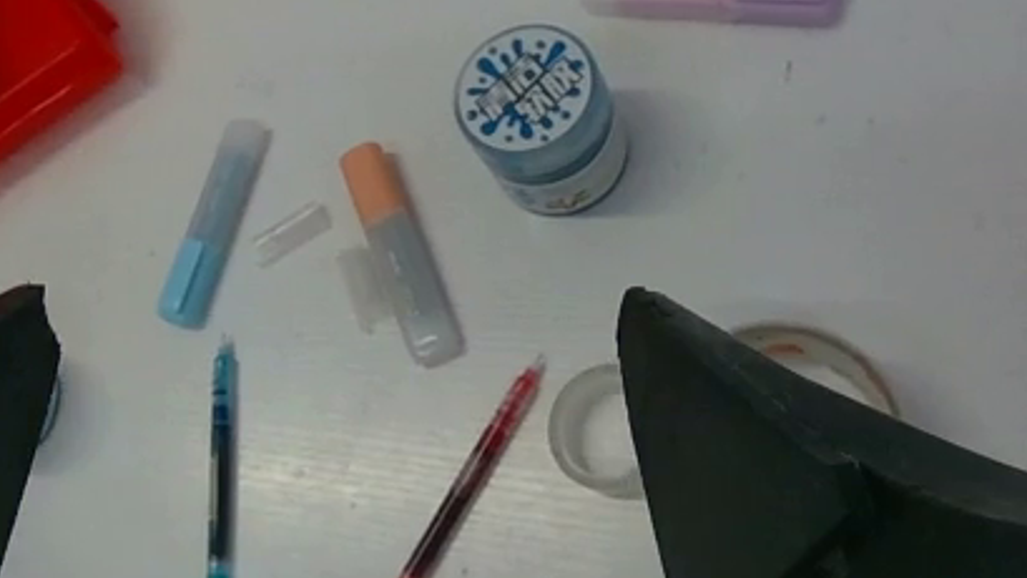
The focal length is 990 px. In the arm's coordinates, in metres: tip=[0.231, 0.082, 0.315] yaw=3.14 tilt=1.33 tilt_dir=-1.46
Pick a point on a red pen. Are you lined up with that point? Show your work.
Red pen: at (425, 559)
Going straight down, the gripper lands at: (665, 518)
Gap right in the image ≈ -0.102 m
Gap up in the image ≈ -0.013 m
Image right, in the arm's axes = (cos(yaw), sin(yaw)) = (cos(3.14), sin(3.14)) = (-1.000, 0.002)
Image up, in the arm's axes = (-sin(yaw), cos(yaw)) = (-0.002, -1.000)
Move = gap right × image right + gap up × image up = -0.102 × (-1.000, 0.002) + (-0.013) × (-0.002, -1.000) = (0.102, 0.013) m
Goal = tip + move = (0.231, 0.082) + (0.102, 0.013) = (0.333, 0.095) m
Distance to move = √(0.102² + 0.013²) = 0.103 m
Lined up (within 0.02 m)? 0.103 ≥ 0.02, so no
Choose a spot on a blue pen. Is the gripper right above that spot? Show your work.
Blue pen: at (224, 393)
Going straight down, the gripper lands at: (665, 518)
Gap right in the image ≈ -0.209 m
Gap up in the image ≈ 0.070 m
Image right, in the arm's axes = (cos(yaw), sin(yaw)) = (cos(3.14), sin(3.14)) = (-1.000, 0.002)
Image up, in the arm's axes = (-sin(yaw), cos(yaw)) = (-0.002, -1.000)
Move = gap right × image right + gap up × image up = -0.209 × (-1.000, 0.002) + 0.070 × (-0.002, -1.000) = (0.209, -0.070) m
Goal = tip + move = (0.231, 0.082) + (0.209, -0.070) = (0.440, 0.012) m
Distance to move = √(0.209² + (-0.070)²) = 0.220 m
Lined up (within 0.02 m)? 0.220 ≥ 0.02, so no
